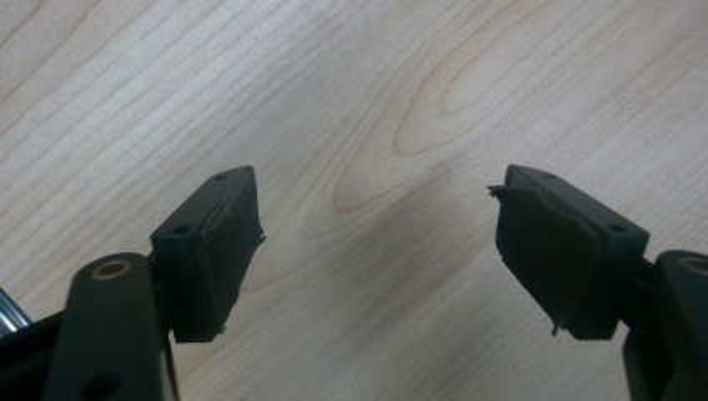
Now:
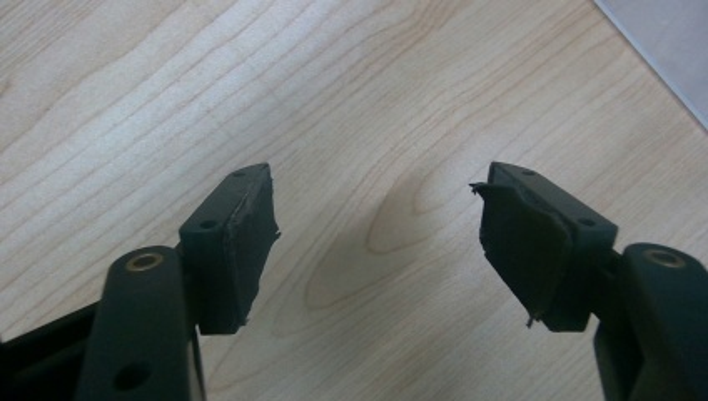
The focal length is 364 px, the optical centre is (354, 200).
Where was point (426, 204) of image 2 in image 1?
[454, 105]
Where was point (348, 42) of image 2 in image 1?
out of view
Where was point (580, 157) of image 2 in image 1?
[619, 53]
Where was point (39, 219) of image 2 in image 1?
[81, 128]
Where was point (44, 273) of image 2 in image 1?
[89, 179]
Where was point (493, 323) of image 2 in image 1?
hidden
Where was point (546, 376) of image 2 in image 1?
hidden
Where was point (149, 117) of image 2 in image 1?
[178, 25]
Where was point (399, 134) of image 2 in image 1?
[427, 34]
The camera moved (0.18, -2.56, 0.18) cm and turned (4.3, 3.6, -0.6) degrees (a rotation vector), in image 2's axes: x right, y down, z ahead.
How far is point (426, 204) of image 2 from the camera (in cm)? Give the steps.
Match in image 1: (454, 105)
Lens distortion: small
With the camera's turn undone = (454, 105) rotated by (-4.3, -3.6, 0.6) degrees = (429, 136)
Disparity in y = 136 - 204 = -68 px
Pixels from centre = 136 - 200 = -64 px
Depth = (focal length × move down - pixels from centre × move ahead) / disparity = (364 × (-2.56) - (-64) × 0.18) / (-68) = (-931.84 - (-11.52)) / (-68) = -920.32 / (-68) = 13.5 cm
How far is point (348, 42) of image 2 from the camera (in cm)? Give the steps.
Match in image 1: out of view, so can't triangulate
Estimated depth ≈ 13.5 cm
